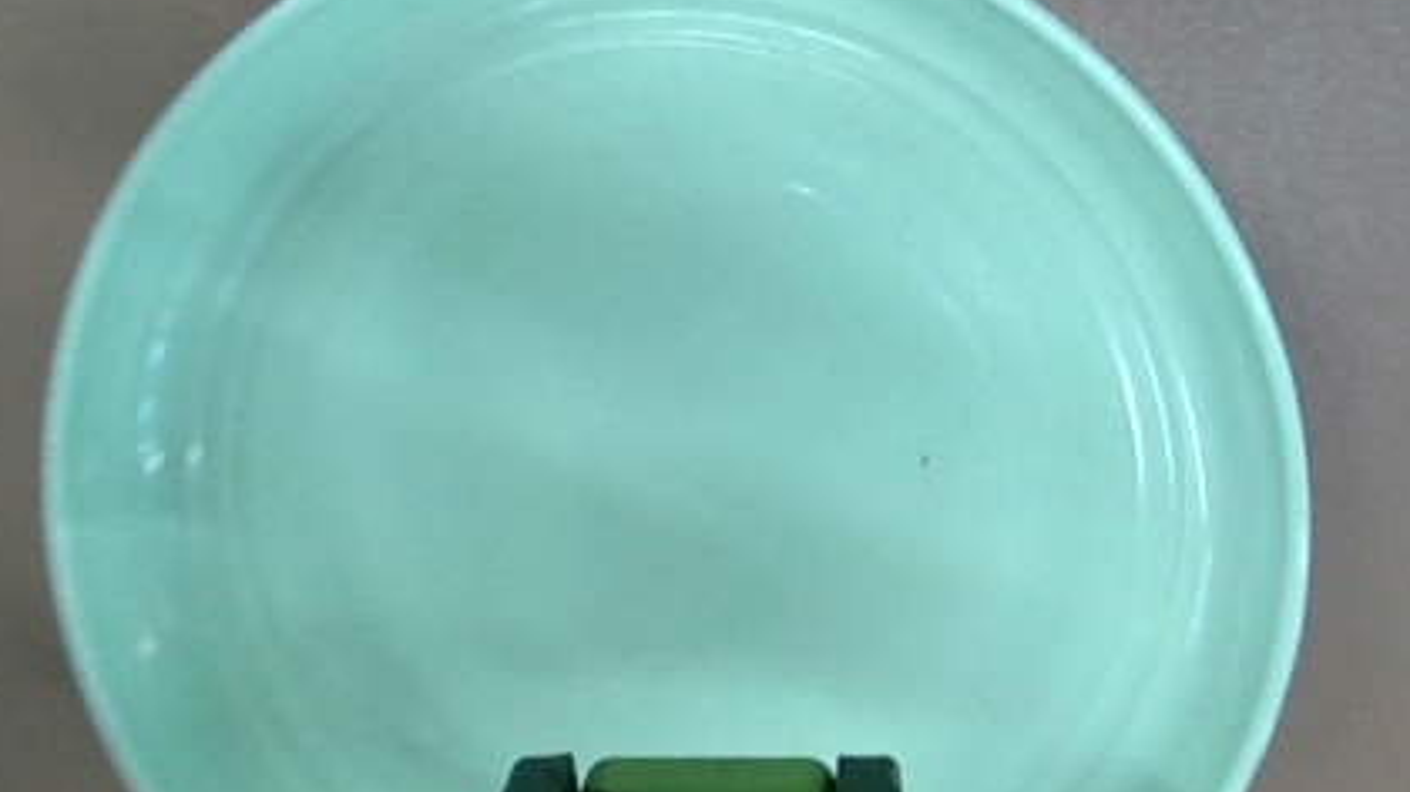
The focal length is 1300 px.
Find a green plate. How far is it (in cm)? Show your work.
Position in the image: (659, 323)
Edges: (47, 428), (1296, 417)
Apparent size = sqrt((1296 - 47)^2 + (428 - 417)^2) = 1249 px
Actual size: about 19.4 cm
Distance from the camera = focal length * actual size / apparent size = 1300 * 19.4 / 1249 = 20.2 cm
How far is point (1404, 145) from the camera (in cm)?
20.6
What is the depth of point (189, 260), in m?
0.210
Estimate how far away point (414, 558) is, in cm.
22.7
